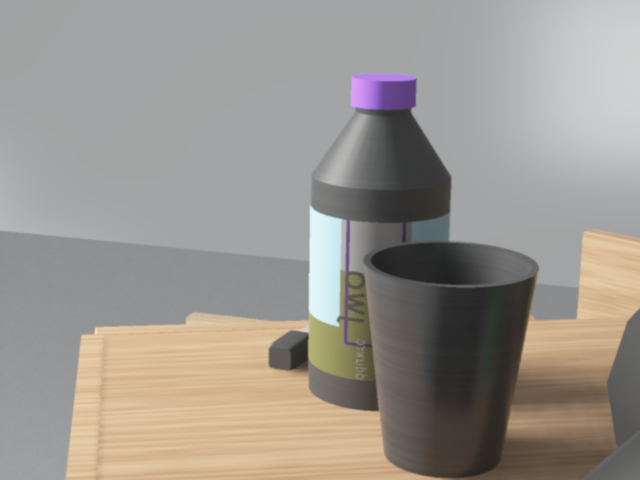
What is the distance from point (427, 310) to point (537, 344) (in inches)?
8.18

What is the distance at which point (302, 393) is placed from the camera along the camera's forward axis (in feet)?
1.915

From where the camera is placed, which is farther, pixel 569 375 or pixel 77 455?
pixel 569 375

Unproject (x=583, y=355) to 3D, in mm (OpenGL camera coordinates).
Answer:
(141, -62, -644)

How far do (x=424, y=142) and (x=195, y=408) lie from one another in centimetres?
16.4

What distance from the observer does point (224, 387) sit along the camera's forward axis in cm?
59.0

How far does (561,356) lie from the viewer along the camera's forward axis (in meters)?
0.641

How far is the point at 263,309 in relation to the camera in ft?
15.936

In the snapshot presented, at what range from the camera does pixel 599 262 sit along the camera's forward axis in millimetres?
910

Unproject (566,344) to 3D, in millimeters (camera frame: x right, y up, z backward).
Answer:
(135, -57, -661)

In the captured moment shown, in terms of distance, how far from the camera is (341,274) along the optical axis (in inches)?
21.75

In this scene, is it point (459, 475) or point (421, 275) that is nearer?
point (459, 475)

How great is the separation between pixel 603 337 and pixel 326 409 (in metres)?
0.191

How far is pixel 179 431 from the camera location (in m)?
0.537

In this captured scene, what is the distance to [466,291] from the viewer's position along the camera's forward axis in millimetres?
464

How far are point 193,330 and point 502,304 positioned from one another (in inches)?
9.78
